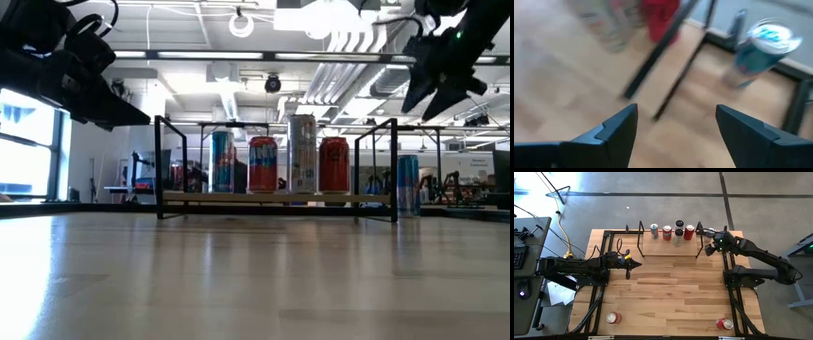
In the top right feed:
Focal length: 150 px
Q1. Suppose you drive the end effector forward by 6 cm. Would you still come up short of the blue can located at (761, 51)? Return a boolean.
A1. True

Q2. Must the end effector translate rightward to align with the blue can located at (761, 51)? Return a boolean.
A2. True

